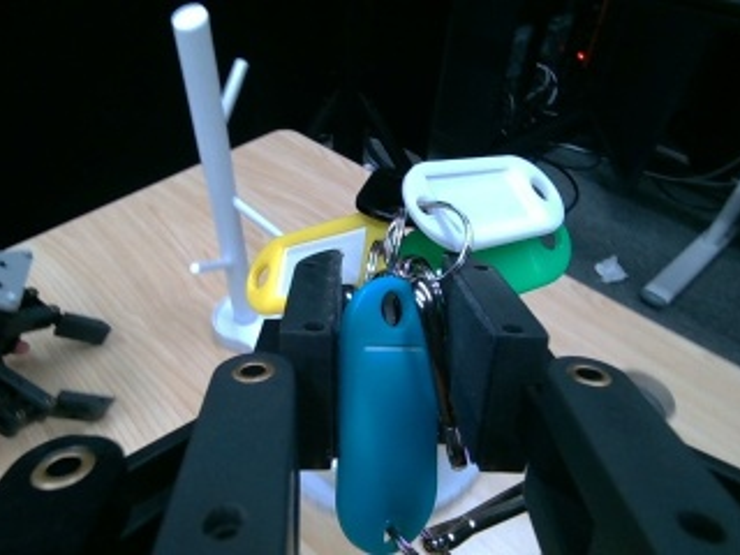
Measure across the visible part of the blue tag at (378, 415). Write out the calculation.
True size ~ 1.7 cm
Opposite edges: (338, 415), (435, 415)
Size in pixels = 435 - 338 = 97 px
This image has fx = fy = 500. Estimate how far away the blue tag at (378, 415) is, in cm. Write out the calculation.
Depth = focal length * true size / size in pixels = 500 * 1.7 / 97 = 8.8 cm
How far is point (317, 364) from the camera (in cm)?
7.9
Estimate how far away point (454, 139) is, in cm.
171.6
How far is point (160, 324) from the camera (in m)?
0.456
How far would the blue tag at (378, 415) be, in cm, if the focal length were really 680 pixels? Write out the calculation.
Depth = focal length * true size / size in pixels = 680 * 1.7 / 97 = 11.9 cm
